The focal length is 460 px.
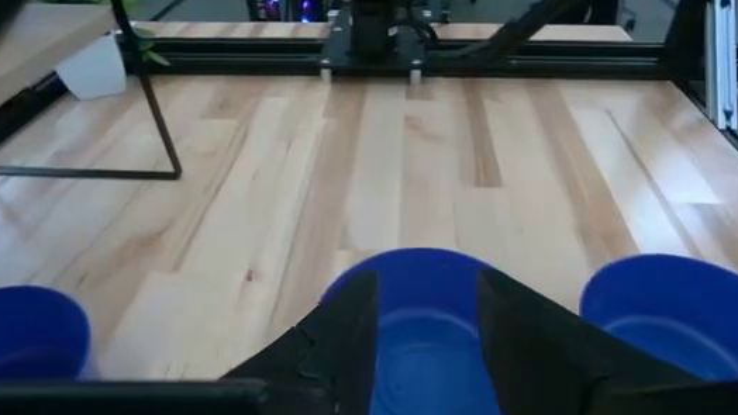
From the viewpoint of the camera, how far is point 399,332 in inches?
11.11

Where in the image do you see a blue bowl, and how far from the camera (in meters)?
[420, 349], 0.274 meters

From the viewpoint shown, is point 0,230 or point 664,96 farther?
point 664,96

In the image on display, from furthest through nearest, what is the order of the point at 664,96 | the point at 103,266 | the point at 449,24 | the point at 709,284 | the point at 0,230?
the point at 449,24 > the point at 664,96 > the point at 0,230 > the point at 103,266 > the point at 709,284

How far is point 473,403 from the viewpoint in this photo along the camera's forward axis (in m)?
0.247

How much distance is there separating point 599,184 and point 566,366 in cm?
37.2

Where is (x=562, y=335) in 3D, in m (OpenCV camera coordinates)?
(0.030, 0.020, 0.070)

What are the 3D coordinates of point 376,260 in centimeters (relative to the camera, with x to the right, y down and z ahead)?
(0.5, 3.2, 27.3)

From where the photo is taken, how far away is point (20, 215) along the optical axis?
15.36 inches

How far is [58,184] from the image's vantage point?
1.382ft

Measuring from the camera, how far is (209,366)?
0.274 m

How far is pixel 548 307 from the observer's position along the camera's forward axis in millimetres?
82

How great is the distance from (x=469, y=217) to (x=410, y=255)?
107mm

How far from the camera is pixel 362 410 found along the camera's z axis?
3.21 inches

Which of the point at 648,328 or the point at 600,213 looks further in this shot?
the point at 600,213

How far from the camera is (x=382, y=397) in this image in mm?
253

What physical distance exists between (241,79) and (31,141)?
0.753ft

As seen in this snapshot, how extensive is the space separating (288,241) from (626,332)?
24.1cm
